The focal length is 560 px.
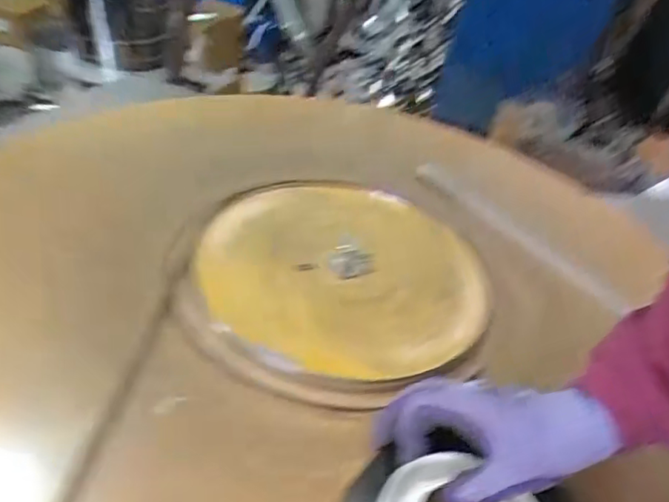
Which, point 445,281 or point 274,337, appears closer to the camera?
point 274,337

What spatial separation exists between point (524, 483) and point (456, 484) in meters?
0.044

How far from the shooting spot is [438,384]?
15.32 inches

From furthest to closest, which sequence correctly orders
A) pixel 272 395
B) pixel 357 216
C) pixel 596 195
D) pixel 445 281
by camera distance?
pixel 596 195 > pixel 357 216 > pixel 445 281 > pixel 272 395

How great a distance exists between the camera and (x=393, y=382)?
45.4cm

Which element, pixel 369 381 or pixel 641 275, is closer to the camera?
pixel 369 381

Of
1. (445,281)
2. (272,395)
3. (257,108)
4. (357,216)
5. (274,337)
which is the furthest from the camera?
(257,108)

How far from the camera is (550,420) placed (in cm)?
36.0

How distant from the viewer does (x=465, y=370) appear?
0.492 metres

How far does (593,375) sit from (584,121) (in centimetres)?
249.1

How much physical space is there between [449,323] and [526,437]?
16.1 cm

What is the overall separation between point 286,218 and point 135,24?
1.312 m

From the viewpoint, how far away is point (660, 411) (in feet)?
1.157

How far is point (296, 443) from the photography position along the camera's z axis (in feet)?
1.347

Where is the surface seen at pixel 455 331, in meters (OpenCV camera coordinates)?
(0.109, 0.074, 0.505)

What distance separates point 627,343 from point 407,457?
6.71 inches

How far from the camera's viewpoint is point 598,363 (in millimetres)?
381

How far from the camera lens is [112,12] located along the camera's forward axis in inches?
60.98

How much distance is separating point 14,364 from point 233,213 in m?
0.253

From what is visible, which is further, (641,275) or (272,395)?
(641,275)

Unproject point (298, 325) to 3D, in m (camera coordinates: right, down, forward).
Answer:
(-0.033, 0.068, 0.498)

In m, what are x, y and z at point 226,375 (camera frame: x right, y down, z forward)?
(-0.088, 0.101, 0.446)

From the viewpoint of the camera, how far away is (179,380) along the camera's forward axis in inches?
16.92
